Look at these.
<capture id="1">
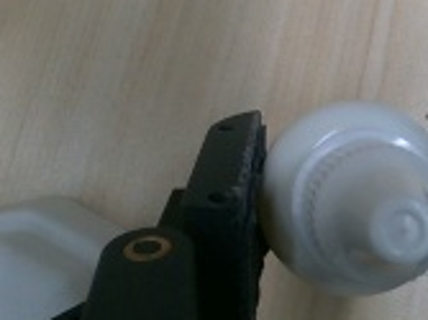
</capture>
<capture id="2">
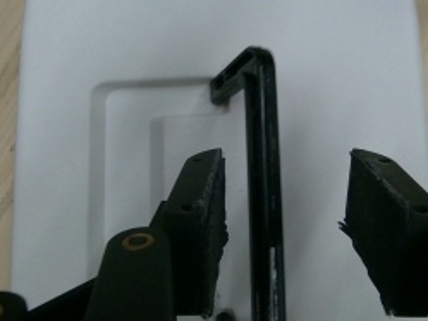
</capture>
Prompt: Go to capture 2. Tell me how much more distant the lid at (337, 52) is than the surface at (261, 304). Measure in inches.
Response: 1.1 in

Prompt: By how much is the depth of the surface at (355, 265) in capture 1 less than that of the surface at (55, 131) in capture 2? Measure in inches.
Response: 3.4 in

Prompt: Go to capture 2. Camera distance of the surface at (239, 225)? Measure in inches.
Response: 6.0 in

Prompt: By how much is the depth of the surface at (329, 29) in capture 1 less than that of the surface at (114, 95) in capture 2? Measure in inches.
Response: 1.2 in

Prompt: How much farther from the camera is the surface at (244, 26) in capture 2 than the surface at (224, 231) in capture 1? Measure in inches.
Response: 3.2 in

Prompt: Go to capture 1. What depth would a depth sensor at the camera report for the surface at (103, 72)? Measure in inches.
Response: 5.6 in

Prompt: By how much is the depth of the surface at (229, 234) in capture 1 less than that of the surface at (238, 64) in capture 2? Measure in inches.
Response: 2.1 in

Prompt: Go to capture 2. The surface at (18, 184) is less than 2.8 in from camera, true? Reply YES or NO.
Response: NO

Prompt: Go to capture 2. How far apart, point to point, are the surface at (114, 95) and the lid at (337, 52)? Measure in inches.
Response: 3.9 in

